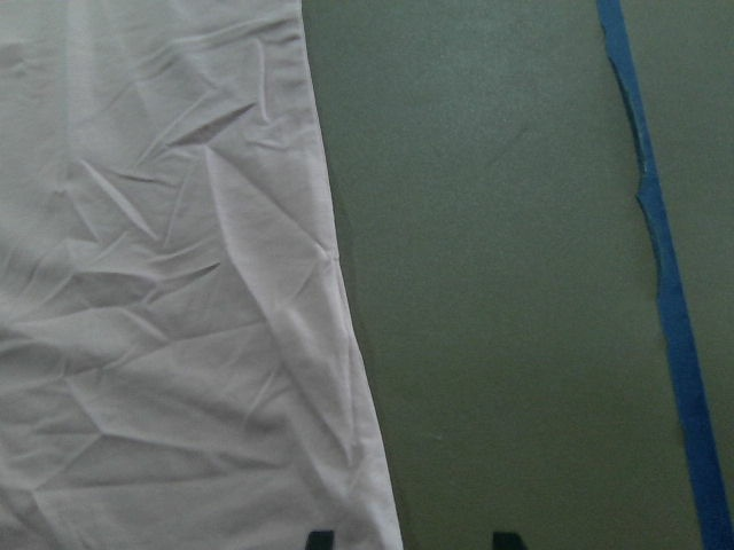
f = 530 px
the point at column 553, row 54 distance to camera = 0.227 metres
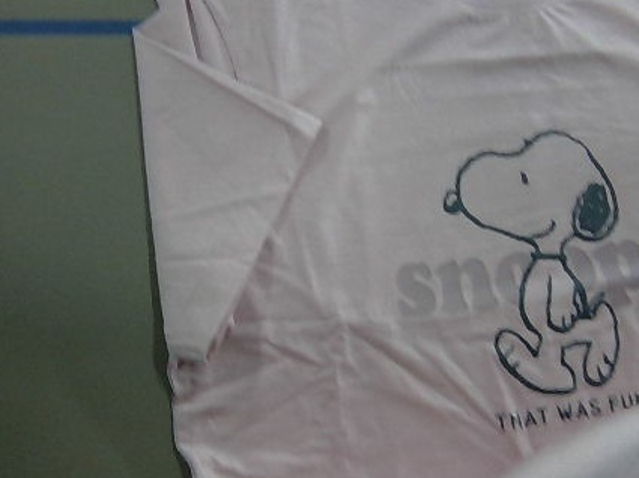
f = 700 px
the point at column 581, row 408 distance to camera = 0.449 metres
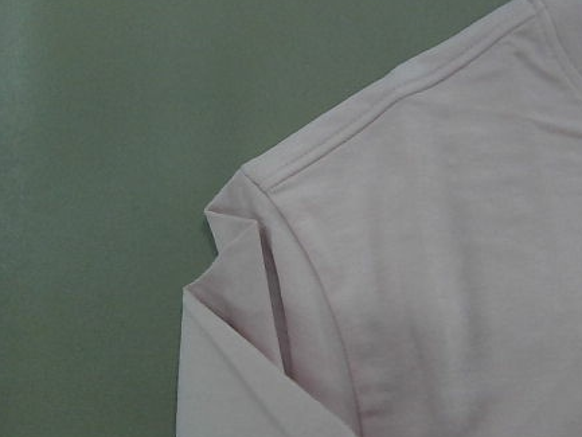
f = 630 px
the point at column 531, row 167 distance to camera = 0.222 metres
